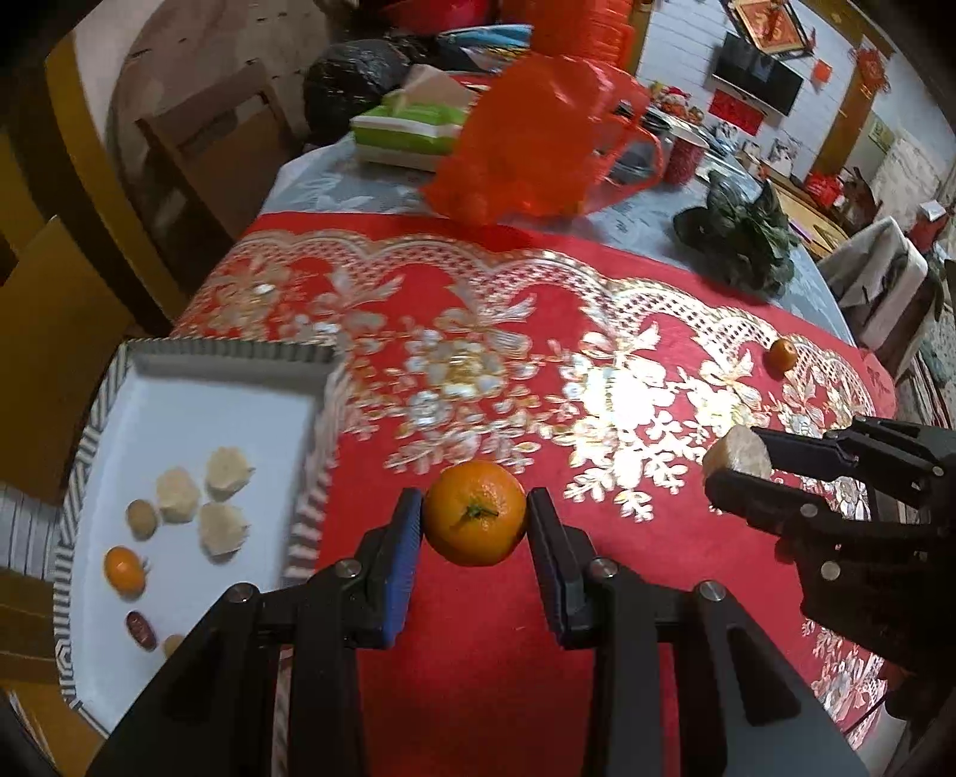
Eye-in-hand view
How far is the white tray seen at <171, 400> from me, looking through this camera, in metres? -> 0.219 metres from the camera.
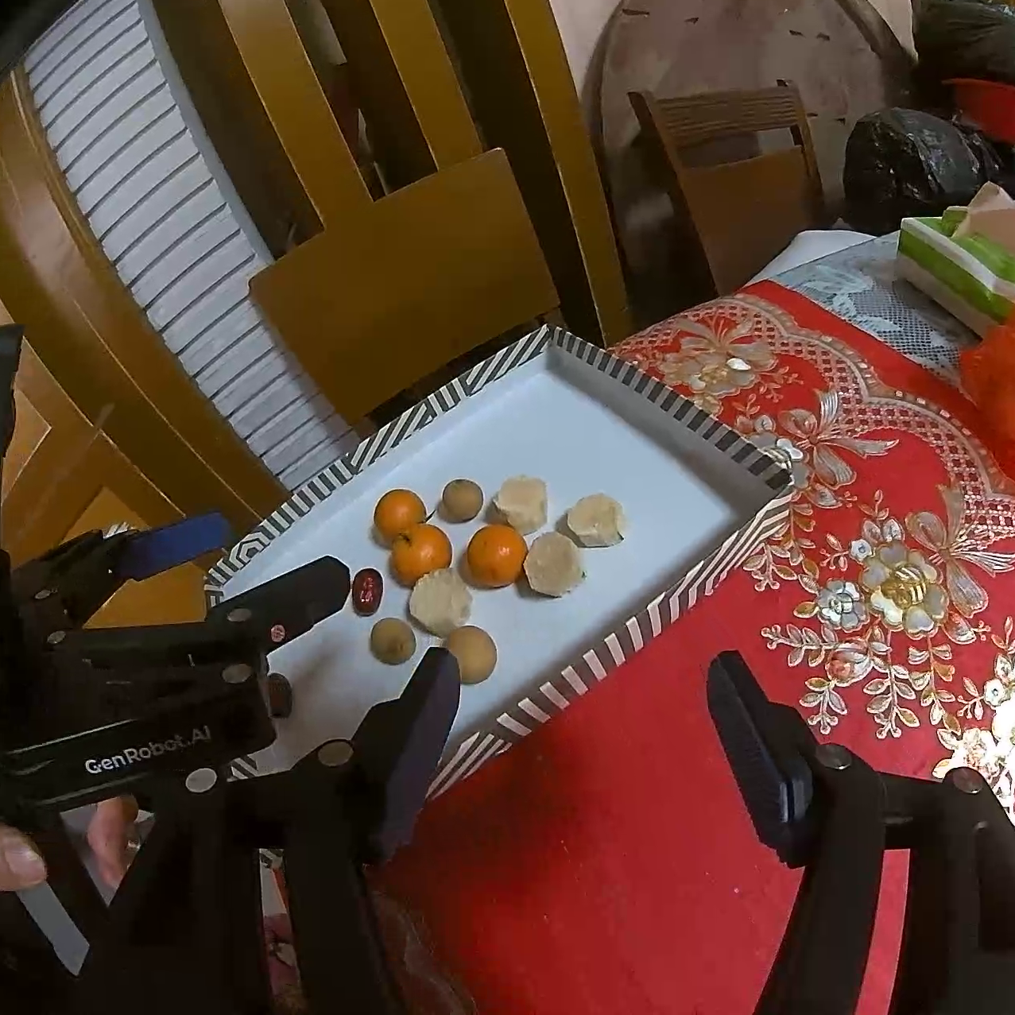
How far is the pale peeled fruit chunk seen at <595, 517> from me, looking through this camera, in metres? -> 0.258 metres from the camera.
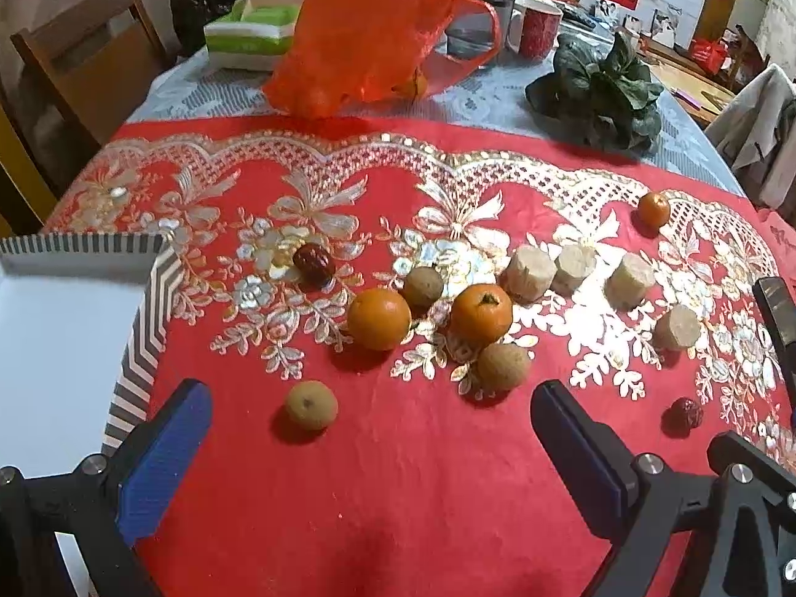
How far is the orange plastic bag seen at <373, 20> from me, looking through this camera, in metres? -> 0.263 metres from the camera.
